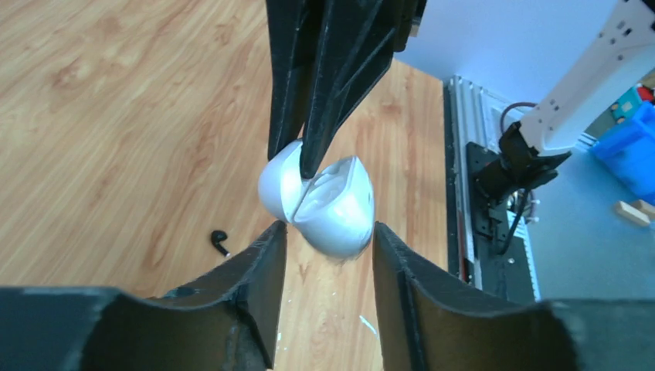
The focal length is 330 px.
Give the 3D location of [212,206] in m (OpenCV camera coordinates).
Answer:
(-0.143, 0.021, 0.394)

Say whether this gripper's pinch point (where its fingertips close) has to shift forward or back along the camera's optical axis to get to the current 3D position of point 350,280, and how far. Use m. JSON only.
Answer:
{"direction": "forward", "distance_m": 0.262}

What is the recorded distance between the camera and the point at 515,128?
485 mm

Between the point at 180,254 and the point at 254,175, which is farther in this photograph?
the point at 254,175

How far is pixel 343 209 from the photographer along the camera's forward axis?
112mm

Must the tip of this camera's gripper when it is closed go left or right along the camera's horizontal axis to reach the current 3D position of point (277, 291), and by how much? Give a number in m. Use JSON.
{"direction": "left", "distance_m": 0.020}

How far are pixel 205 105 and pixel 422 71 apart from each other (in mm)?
471

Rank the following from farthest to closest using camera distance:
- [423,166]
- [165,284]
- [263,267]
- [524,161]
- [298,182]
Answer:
[423,166], [524,161], [165,284], [298,182], [263,267]

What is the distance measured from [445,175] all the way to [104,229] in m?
0.493

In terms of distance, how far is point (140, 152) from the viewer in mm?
395

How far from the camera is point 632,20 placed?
31.8 centimetres

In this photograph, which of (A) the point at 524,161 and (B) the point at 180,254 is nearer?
(B) the point at 180,254

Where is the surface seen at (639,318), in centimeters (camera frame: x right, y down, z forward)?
(3.0, 1.3, 3.3)

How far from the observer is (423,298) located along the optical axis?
0.239ft

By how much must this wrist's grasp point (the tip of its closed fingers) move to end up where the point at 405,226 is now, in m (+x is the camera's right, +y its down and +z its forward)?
(0.106, 0.037, 0.338)

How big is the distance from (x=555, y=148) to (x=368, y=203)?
435 millimetres

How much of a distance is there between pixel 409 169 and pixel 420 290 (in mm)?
486

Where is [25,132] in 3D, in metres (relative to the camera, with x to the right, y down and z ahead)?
(-0.335, -0.061, 0.358)

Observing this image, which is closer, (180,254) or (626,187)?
(180,254)

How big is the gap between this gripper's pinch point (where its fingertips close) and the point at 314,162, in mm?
30

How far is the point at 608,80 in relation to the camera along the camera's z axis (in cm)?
35.3

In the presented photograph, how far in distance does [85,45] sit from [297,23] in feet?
1.529

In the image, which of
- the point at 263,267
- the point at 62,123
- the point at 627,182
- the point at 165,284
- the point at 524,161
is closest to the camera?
the point at 263,267

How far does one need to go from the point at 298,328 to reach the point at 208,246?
132 millimetres

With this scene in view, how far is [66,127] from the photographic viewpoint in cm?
37.7

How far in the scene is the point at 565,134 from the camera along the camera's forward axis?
426 mm

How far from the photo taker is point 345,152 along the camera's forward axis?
51.6 cm
